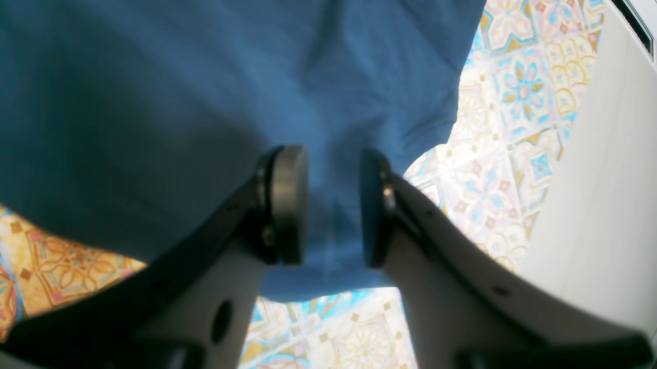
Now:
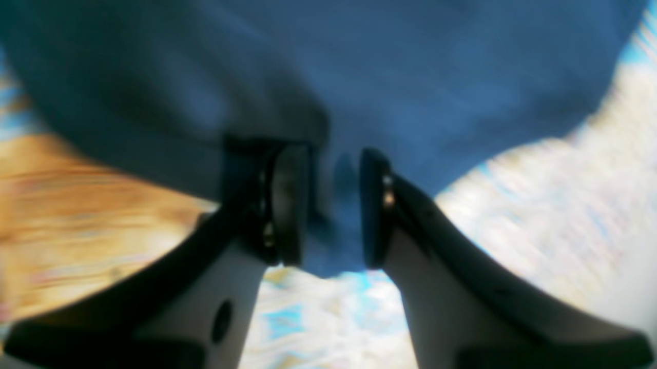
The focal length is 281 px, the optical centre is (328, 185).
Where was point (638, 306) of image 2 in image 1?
[567, 259]
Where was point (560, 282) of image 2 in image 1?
hidden
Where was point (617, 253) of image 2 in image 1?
[509, 215]
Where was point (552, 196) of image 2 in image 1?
[421, 180]
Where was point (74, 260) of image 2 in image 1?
[74, 287]
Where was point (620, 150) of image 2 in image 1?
[461, 138]
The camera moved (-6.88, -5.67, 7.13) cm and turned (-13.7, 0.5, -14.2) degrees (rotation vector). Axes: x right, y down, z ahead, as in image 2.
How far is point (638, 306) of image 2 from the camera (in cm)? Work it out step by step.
Match in image 1: (567, 259)
Lens distortion: too large to triangulate
Depth by eye ≈ 31.1 cm
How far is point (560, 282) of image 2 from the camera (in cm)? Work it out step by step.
Match in image 1: hidden, so can't triangulate
Depth by eye ≈ 24.7 cm
